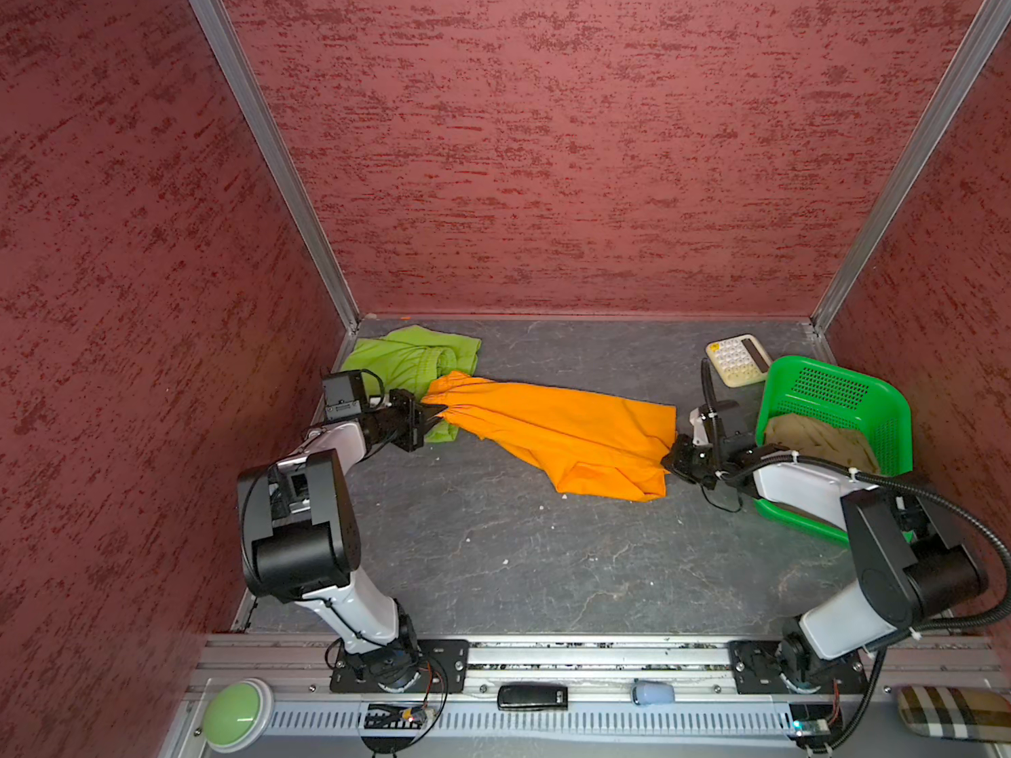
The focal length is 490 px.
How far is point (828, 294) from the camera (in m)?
1.21
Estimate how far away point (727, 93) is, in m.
0.86
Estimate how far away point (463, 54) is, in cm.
81.6
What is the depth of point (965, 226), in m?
0.85
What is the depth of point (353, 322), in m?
1.27
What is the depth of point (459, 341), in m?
1.18
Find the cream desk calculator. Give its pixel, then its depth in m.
(739, 361), 1.139 m
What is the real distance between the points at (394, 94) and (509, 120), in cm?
20.4
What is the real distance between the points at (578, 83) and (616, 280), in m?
0.46
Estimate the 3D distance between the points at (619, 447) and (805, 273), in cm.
64.7
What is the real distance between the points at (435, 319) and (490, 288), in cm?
16.8
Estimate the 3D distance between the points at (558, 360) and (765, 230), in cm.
54.7
